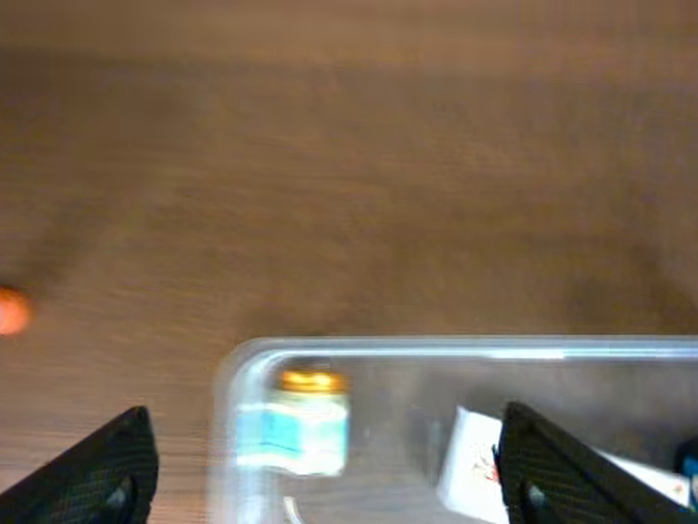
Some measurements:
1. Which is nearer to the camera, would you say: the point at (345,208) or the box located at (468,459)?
The box located at (468,459)
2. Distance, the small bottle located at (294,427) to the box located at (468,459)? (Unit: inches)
About 3.7 in
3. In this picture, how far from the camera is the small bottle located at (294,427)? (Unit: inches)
About 9.2 in
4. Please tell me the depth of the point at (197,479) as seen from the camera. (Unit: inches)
About 10.8 in
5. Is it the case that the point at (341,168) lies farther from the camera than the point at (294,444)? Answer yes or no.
Yes
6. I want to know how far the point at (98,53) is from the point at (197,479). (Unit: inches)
About 11.3 in
